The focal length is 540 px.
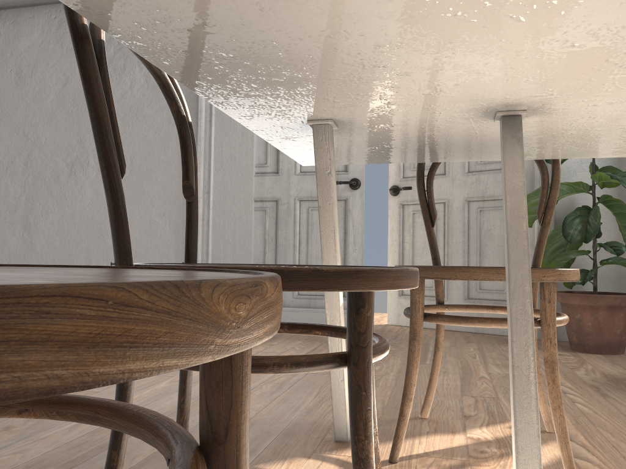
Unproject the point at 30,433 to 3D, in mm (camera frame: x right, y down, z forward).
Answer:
(-732, 503, 1404)

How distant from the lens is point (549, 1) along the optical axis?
1.97 feet

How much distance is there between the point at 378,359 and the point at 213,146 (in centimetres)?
336

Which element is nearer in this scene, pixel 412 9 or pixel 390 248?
pixel 412 9

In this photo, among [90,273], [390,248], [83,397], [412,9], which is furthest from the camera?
[390,248]

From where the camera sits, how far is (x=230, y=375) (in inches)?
13.4

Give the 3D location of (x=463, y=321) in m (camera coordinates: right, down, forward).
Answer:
(0.33, 0.18, 1.20)

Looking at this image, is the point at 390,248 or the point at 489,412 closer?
the point at 489,412

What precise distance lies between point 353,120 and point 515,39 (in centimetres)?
45

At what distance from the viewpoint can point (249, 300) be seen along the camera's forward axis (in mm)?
216

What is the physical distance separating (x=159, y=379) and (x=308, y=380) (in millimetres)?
565

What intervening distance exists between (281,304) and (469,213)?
3.55m

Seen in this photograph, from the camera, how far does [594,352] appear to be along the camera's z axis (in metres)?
2.80

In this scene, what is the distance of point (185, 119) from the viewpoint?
3.41ft

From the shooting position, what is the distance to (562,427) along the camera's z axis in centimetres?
113

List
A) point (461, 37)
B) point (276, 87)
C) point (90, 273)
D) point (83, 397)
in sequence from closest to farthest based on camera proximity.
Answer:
point (90, 273) → point (83, 397) → point (461, 37) → point (276, 87)

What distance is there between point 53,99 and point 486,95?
415 centimetres

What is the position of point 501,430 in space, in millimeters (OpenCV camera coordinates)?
(518, 527, 1489)

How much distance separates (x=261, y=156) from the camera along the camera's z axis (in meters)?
3.87

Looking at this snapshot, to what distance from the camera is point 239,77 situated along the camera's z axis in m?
0.87

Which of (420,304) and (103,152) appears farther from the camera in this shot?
(420,304)

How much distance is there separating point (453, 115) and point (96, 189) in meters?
3.62

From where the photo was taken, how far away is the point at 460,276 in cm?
117
